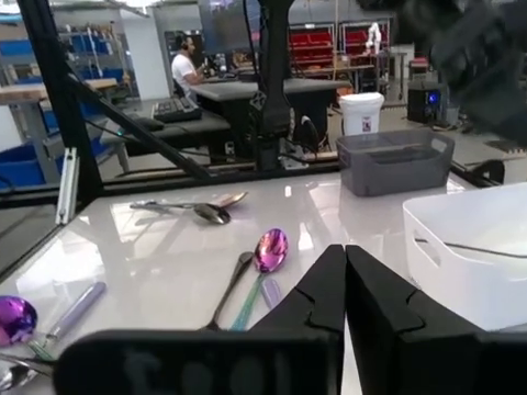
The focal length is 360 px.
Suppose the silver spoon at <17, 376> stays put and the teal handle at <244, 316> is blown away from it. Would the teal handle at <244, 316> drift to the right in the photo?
yes

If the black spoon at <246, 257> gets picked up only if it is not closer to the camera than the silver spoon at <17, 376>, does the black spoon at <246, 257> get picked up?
yes

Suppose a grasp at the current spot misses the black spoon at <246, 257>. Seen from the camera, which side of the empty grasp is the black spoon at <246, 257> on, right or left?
left

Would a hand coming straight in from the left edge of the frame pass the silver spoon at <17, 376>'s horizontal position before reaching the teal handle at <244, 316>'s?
yes

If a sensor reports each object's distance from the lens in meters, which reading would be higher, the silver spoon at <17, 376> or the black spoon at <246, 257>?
the black spoon

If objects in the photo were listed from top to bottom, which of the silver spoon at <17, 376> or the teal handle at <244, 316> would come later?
the silver spoon

